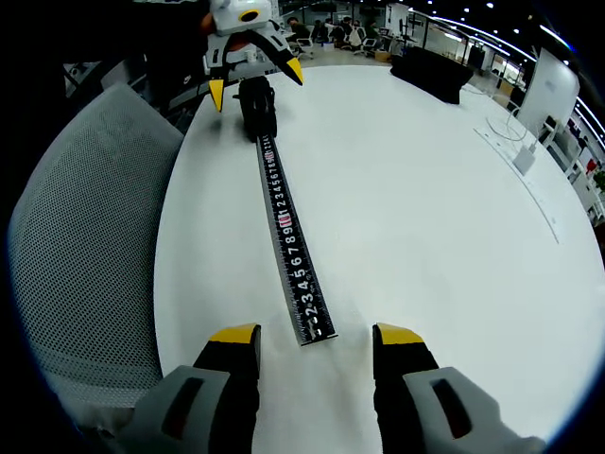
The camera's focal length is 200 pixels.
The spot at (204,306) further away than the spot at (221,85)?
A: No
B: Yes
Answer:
A
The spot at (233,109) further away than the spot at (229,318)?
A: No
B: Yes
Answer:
B
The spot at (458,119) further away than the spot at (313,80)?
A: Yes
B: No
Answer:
B
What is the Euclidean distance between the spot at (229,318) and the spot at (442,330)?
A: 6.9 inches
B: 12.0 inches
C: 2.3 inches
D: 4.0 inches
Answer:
A
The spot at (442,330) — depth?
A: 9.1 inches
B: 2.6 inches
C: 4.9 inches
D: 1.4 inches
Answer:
C
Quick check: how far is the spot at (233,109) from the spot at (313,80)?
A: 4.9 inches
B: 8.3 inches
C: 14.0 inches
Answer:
B
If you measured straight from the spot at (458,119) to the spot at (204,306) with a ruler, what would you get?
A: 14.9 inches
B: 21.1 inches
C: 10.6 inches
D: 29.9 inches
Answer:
B
